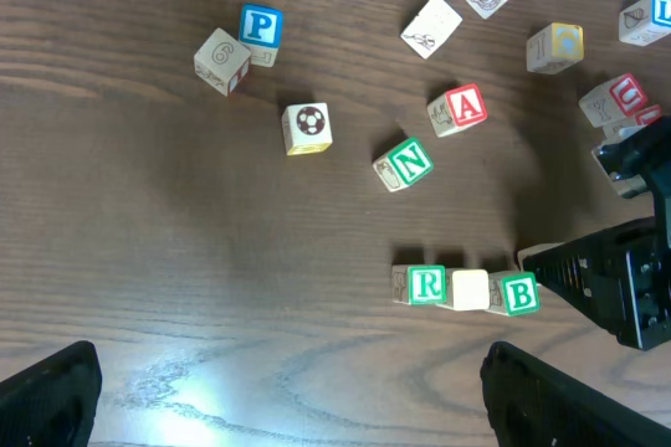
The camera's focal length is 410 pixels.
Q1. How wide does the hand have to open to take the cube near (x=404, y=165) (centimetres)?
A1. 3.9cm.

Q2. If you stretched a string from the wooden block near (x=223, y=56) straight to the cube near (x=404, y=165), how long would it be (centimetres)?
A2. 15.6cm.

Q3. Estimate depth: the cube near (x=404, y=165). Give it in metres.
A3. 0.305m.

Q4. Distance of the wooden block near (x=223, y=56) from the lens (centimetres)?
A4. 28.9cm.

